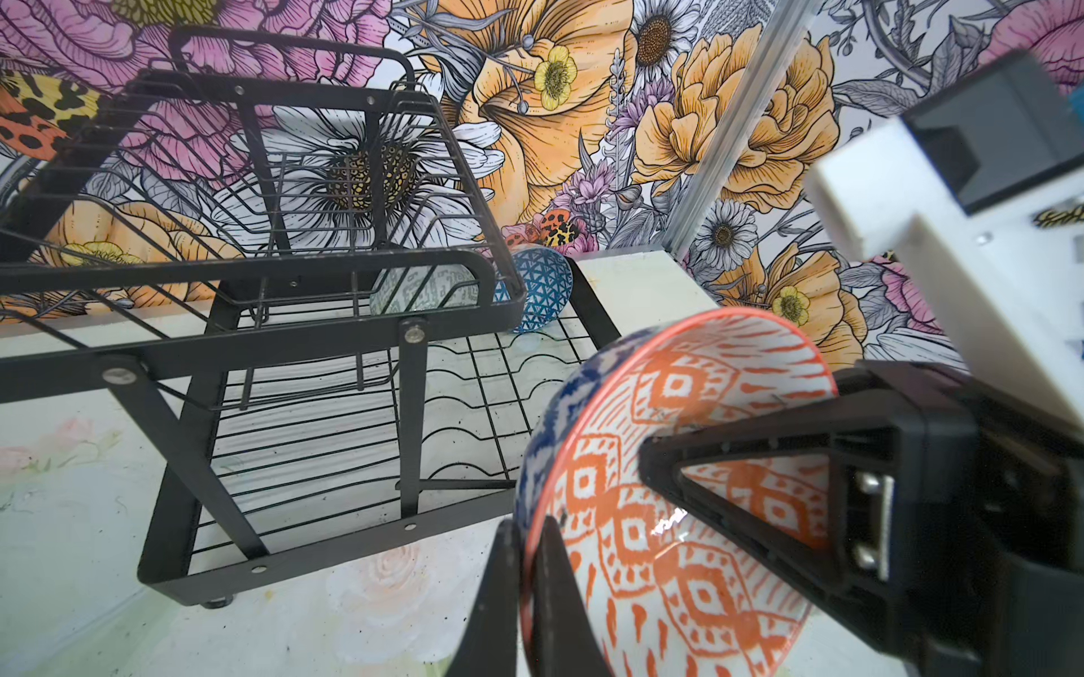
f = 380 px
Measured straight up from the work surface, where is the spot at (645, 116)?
20.9 cm

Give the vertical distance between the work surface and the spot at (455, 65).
24.6 cm

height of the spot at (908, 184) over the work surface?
33.8 cm

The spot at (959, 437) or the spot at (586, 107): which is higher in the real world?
the spot at (959, 437)

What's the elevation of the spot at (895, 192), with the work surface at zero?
33.5 cm

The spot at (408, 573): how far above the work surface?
0.0 cm

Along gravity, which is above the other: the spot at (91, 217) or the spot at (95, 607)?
the spot at (91, 217)

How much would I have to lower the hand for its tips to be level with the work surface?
26.3 cm

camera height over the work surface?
36.4 cm

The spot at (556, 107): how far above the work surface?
21.3 cm

